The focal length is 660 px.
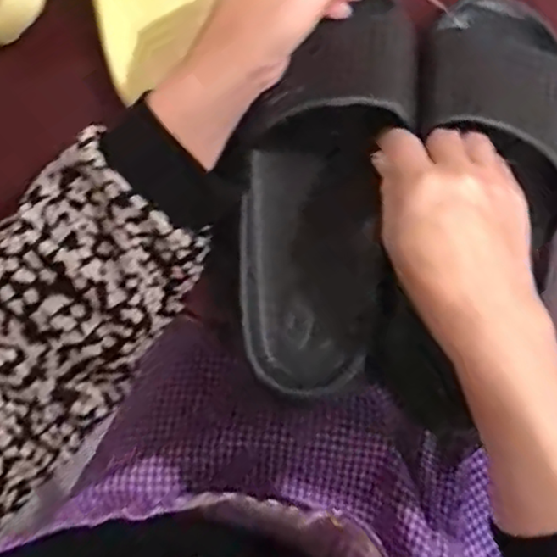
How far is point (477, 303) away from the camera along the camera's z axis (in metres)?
0.333

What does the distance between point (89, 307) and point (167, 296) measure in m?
0.048

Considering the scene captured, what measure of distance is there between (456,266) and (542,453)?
0.101m

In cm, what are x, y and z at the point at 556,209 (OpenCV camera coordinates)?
(17.2, -4.3, 39.4)

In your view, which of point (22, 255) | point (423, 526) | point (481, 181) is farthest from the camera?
point (423, 526)

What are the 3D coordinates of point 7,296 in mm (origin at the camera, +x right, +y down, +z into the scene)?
(-138, 6, 366)

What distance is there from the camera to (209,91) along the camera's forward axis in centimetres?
35.9

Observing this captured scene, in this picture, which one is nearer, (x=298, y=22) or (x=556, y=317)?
(x=298, y=22)

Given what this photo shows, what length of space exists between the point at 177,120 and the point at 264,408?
1.052 feet

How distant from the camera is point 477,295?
33.2cm

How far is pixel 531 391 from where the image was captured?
13.36 inches

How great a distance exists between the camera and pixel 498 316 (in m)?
0.335

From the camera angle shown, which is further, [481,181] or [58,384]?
[58,384]

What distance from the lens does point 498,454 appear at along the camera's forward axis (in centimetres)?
34.6

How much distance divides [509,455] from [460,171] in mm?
145

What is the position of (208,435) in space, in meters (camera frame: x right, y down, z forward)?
(-0.056, 0.128, 0.613)

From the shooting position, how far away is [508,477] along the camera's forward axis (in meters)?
0.344

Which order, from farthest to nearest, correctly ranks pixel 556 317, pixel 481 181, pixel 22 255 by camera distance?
pixel 556 317
pixel 22 255
pixel 481 181

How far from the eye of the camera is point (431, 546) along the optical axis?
582 millimetres

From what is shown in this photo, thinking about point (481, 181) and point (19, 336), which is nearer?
point (481, 181)

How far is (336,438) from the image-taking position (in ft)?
2.001

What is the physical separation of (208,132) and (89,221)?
79 mm

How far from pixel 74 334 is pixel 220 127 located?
13.6 cm
